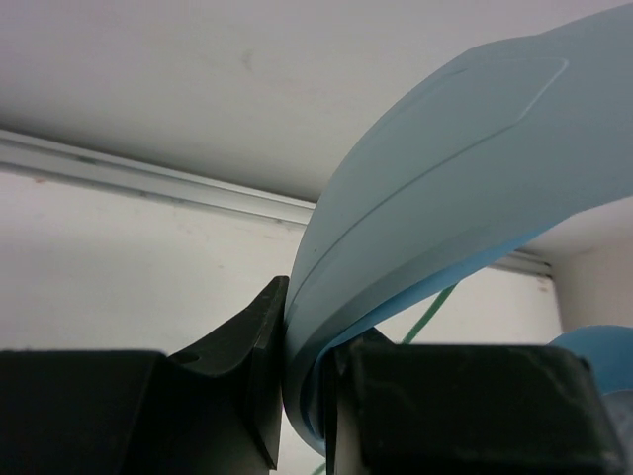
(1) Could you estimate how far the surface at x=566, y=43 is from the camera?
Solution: Approx. 70 mm
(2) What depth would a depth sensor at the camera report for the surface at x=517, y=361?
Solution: Approx. 32 mm
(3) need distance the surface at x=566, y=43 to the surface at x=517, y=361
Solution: Approx. 67 mm
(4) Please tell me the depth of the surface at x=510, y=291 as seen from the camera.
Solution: Approx. 814 mm
